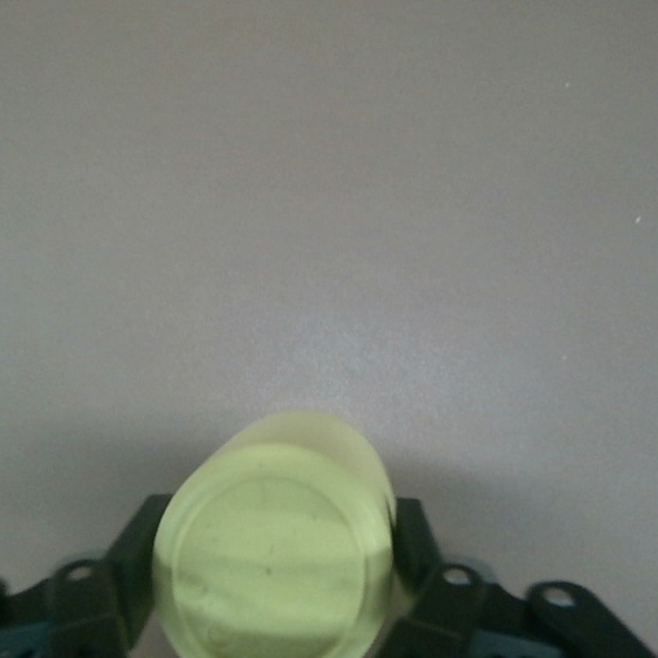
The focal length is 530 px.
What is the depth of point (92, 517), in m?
0.203
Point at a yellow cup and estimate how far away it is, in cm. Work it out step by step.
Pixel: (272, 568)
Edges: (156, 534), (390, 534)
Span in the image = 390 - 156 = 234 px
Actual span ~ 5.6 cm
Depth = focal length * actual span / span in the image = 530 * 5.6 / 234 = 12.7 cm
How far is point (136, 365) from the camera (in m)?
0.213
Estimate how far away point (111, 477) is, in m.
0.205
